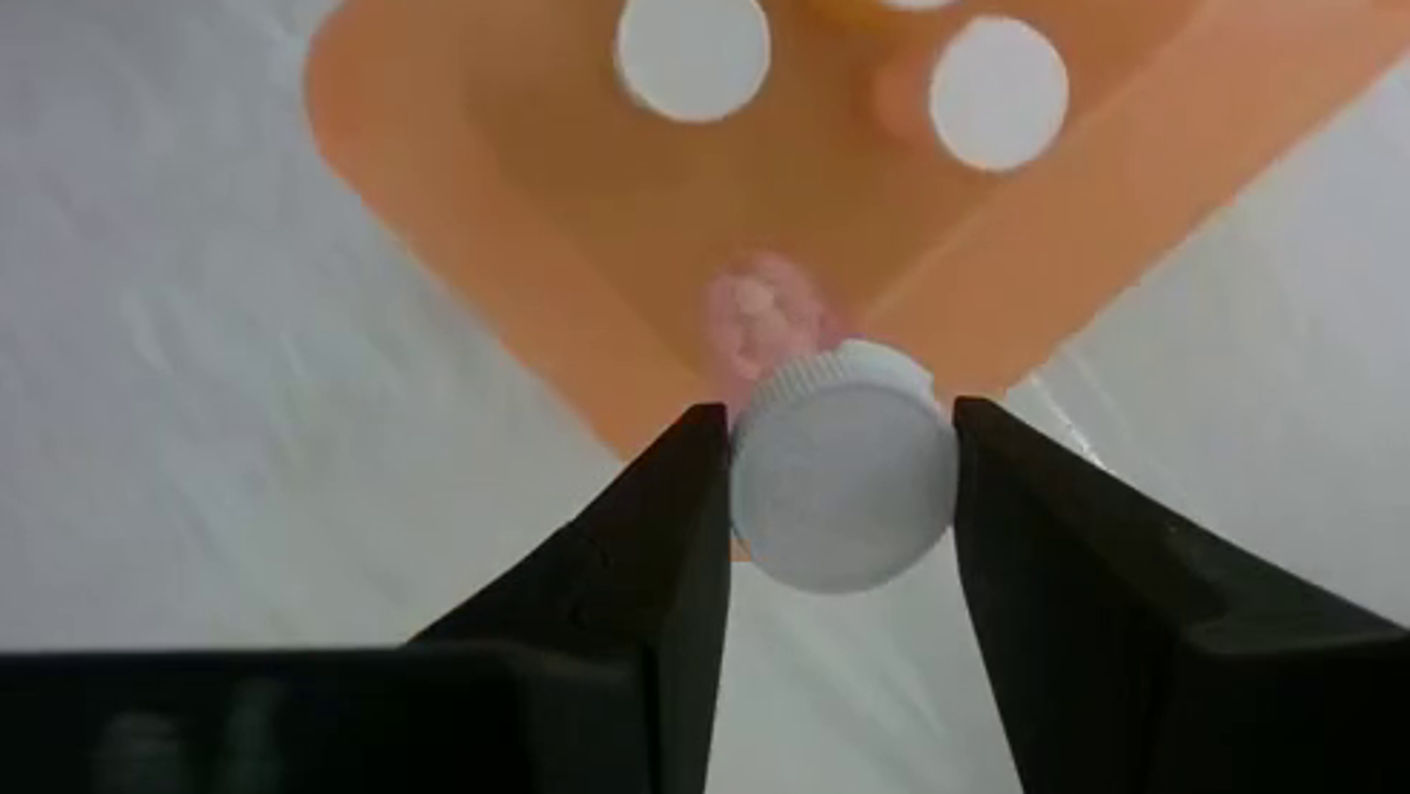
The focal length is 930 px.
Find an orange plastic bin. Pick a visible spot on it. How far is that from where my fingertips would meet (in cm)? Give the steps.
Where the fingertips would meet: at (855, 448), depth ≈ 10.9 cm
Orange plastic bin: at (491, 98), depth ≈ 22.3 cm
Ahead = object depth - fingertip depth = 22.3 - 10.9 = 11.4 cm
Right of the fingertips ≈ -7.6 cm
Down from the fingertips ≈ -6.4 cm
Total distance = √(ahead² + right² + down²) = √(11.4² + (-7.6)² + (-6.4)²) = 15.1 cm
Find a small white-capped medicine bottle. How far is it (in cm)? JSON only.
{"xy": [843, 465], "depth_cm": 10.1}
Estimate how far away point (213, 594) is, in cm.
23.9
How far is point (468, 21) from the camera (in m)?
0.219
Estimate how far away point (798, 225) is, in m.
0.234
